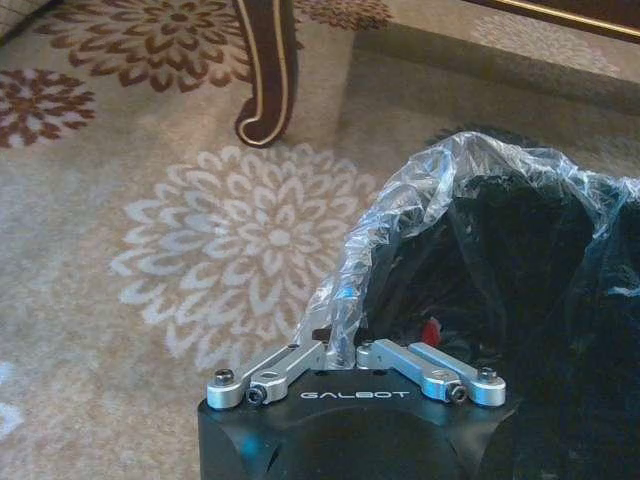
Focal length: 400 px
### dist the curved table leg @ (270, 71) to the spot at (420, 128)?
The real-world distance between the curved table leg @ (270, 71) and the spot at (420, 128) is approximately 373 mm.

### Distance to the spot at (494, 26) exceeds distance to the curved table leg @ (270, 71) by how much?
Along the viewing axis, the spot at (494, 26) lies beyond the curved table leg @ (270, 71) by 632 mm.

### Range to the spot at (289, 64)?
From the lens, the spot at (289, 64) is about 597 mm away.

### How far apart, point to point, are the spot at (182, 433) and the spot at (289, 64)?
From the spot at (182, 433) to the spot at (289, 64) it is 520 mm.

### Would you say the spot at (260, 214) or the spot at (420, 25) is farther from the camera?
Of the two, the spot at (260, 214) and the spot at (420, 25), the farther is the spot at (420, 25).

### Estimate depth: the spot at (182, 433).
From the lens, the spot at (182, 433) is about 427 mm away.

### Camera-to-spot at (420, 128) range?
The depth of the spot at (420, 128) is 836 mm.

